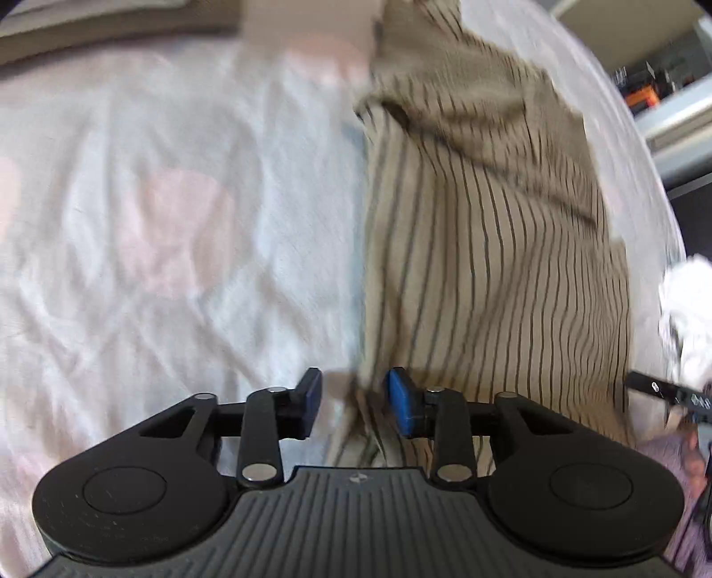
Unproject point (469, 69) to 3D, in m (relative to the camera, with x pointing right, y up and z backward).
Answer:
(0.099, 0.201, -0.229)

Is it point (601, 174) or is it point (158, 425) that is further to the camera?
point (601, 174)

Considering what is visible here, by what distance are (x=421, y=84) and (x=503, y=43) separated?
31.4 cm

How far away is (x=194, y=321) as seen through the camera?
13.7 centimetres

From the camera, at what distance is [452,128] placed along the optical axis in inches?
7.87

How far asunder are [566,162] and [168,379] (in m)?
0.38

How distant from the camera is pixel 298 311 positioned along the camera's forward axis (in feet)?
0.52

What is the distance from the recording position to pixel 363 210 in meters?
0.17

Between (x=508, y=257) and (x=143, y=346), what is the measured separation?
0.21 metres

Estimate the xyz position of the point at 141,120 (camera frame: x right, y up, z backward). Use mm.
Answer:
(-124, 100, -138)

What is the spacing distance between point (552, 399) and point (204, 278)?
244mm

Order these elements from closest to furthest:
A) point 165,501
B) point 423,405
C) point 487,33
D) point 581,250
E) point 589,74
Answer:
1. point 165,501
2. point 423,405
3. point 581,250
4. point 487,33
5. point 589,74

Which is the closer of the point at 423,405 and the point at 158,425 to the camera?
the point at 158,425

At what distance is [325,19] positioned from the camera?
20.7 centimetres

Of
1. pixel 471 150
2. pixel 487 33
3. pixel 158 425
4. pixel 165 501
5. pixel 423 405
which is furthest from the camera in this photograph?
pixel 487 33

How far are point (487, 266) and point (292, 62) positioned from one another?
0.19m

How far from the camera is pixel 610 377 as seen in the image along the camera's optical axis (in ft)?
0.84

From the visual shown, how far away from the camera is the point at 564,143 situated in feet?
0.88

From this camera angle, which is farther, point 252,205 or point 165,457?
point 252,205

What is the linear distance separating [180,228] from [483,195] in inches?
7.25

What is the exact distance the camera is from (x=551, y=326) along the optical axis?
21.4 cm

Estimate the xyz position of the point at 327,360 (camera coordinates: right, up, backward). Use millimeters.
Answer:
(-15, -32, -159)

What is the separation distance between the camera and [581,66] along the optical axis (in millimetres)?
537
